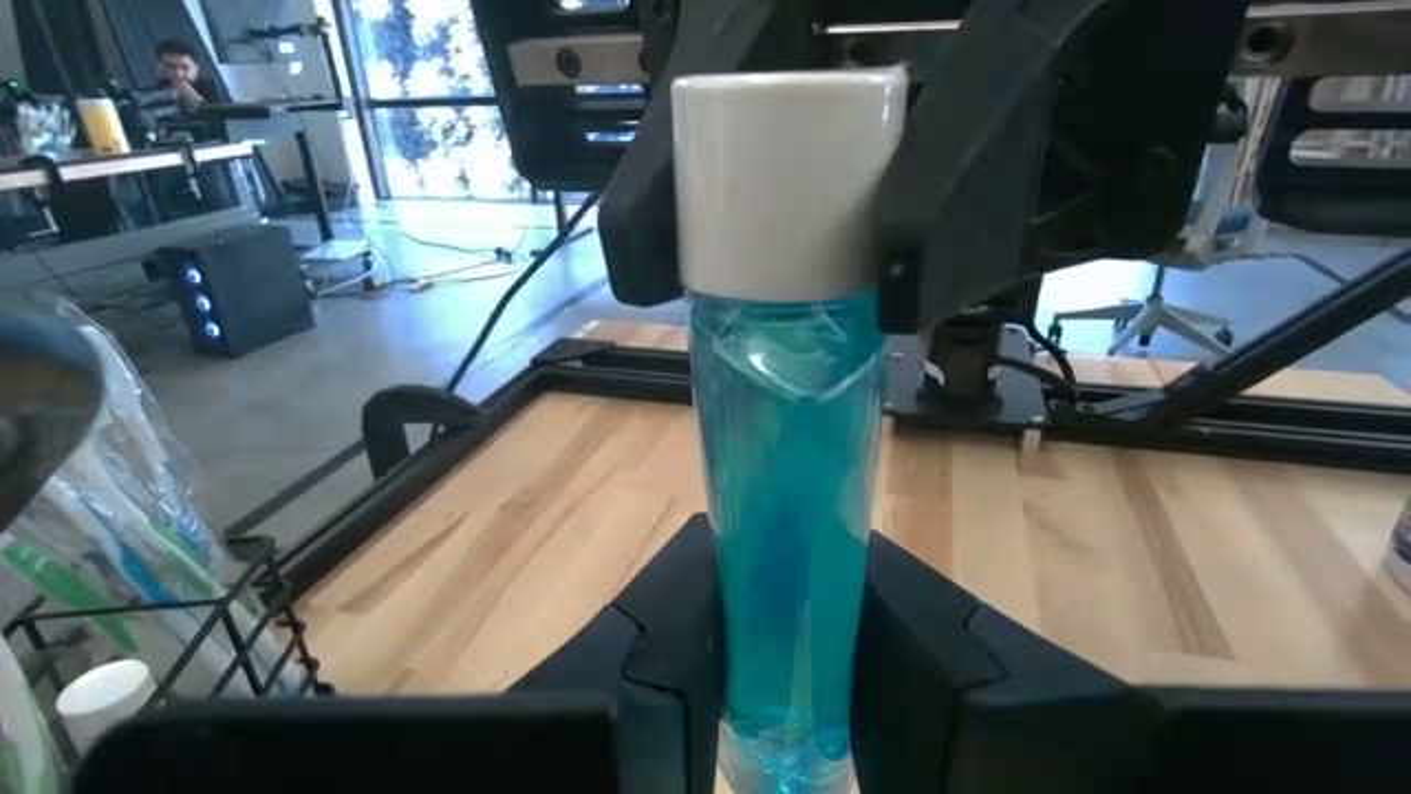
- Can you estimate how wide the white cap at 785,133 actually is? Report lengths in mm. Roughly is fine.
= 18
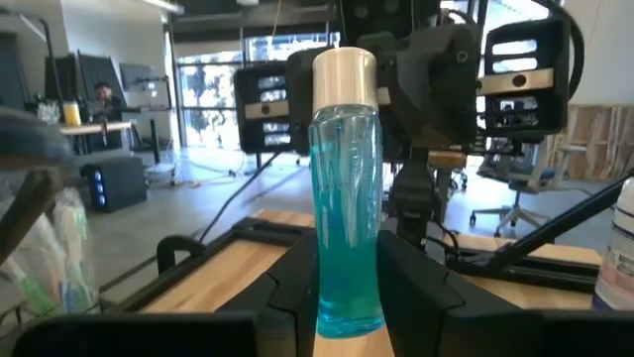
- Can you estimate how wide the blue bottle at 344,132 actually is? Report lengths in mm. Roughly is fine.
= 23
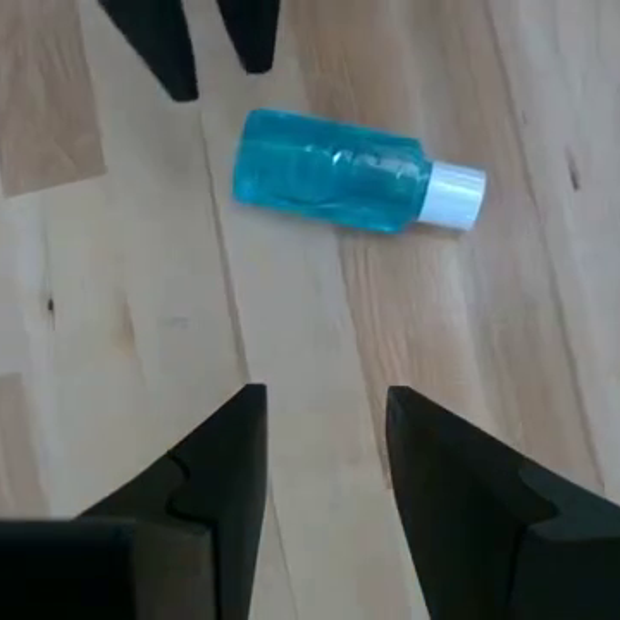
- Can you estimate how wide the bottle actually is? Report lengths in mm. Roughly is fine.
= 35
